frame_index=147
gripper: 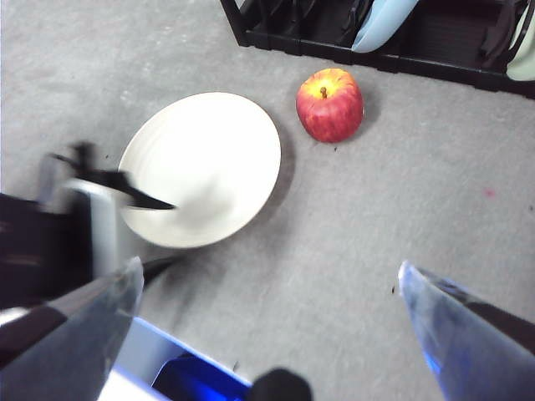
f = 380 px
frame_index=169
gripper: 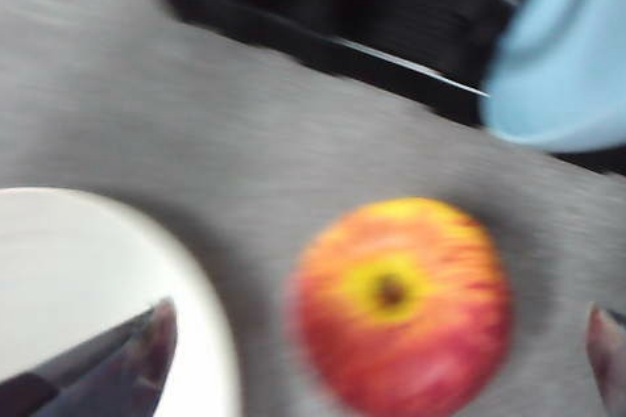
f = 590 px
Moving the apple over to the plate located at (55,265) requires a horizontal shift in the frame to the left.
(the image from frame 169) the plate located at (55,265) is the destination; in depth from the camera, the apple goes farther
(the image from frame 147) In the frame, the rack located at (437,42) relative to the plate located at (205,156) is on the right.
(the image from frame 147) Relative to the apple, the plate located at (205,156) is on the left in the image.
